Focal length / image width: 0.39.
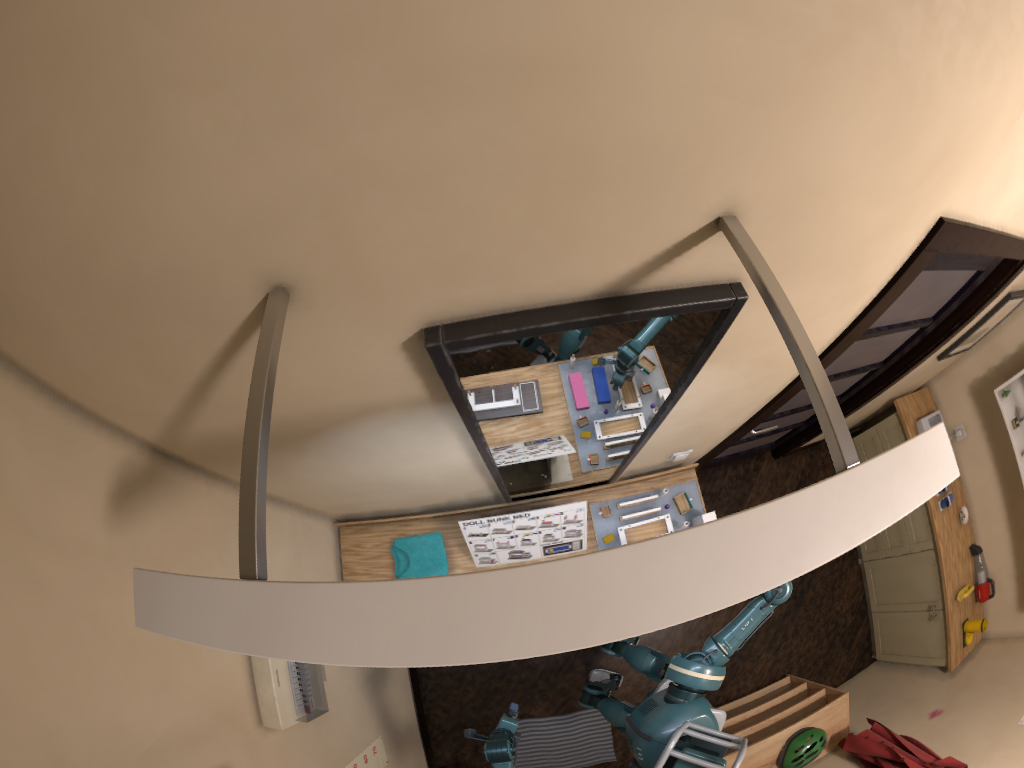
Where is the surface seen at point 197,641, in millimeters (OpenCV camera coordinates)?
(-251, 205, 198)

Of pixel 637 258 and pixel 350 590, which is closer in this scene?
pixel 350 590

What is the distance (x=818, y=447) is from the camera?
220.3 cm

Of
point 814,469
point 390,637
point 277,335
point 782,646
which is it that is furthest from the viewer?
point 814,469

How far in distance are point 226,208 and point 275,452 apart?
2.105 feet

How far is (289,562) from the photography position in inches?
43.08

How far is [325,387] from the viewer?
0.55 m

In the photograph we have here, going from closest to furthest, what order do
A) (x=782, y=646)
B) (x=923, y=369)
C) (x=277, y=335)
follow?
1. (x=277, y=335)
2. (x=923, y=369)
3. (x=782, y=646)

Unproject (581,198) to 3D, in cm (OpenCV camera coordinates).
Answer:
(6.2, -16.6, 32.6)

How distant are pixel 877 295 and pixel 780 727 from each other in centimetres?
213.3

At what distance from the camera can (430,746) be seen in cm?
158.6

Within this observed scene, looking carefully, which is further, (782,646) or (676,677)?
(782,646)

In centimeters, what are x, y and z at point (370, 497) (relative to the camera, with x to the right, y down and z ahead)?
(-46.5, 37.3, 121.5)

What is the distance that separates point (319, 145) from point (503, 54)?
0.15 meters

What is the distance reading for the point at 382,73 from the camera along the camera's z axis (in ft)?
0.65

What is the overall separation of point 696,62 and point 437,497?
1352 millimetres

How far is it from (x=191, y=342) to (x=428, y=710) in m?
2.34

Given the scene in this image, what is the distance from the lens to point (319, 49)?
16.8 cm

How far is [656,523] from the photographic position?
1403 mm

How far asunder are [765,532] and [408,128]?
377mm

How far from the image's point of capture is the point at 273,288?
1.156ft

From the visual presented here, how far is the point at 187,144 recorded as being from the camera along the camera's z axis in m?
0.19
